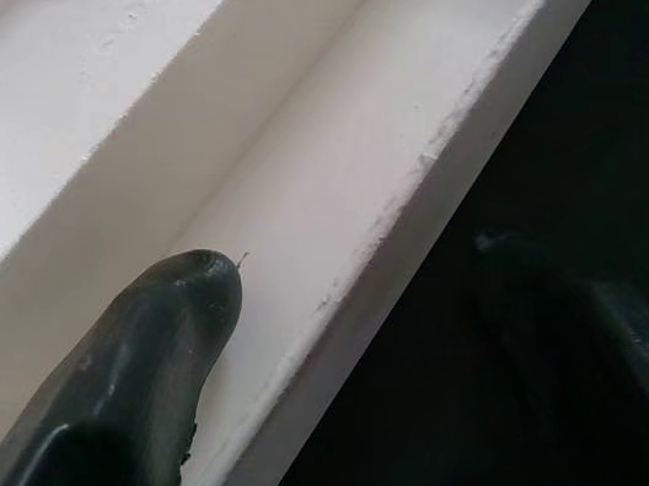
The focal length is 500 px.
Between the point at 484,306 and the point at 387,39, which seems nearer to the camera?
the point at 484,306

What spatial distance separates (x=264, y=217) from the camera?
4.80 inches

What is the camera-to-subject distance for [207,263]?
0.282 ft

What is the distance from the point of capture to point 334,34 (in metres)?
0.14

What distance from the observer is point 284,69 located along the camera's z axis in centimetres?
13.4

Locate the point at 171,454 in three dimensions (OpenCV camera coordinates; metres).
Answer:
(-0.020, 0.027, 0.064)

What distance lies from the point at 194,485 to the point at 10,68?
191mm

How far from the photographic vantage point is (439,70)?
0.12 m

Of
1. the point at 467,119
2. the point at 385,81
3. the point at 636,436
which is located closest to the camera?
the point at 636,436

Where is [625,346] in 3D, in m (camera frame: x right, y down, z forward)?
(0.037, 0.013, 0.062)

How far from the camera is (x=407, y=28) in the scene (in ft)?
0.44

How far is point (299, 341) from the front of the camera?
0.244ft

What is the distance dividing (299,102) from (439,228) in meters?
0.06

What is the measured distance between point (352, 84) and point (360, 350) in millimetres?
75

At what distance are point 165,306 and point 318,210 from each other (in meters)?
0.05

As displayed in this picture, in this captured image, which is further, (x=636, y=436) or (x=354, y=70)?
(x=354, y=70)

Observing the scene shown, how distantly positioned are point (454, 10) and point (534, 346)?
0.303 feet

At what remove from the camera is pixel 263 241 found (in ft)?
0.39

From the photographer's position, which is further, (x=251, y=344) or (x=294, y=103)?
(x=294, y=103)

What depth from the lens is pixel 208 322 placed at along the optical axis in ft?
0.26

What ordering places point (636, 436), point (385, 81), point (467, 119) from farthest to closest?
point (385, 81) > point (467, 119) > point (636, 436)

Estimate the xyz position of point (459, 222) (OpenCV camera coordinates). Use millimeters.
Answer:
(29, -4, 108)

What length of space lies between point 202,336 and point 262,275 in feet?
0.12
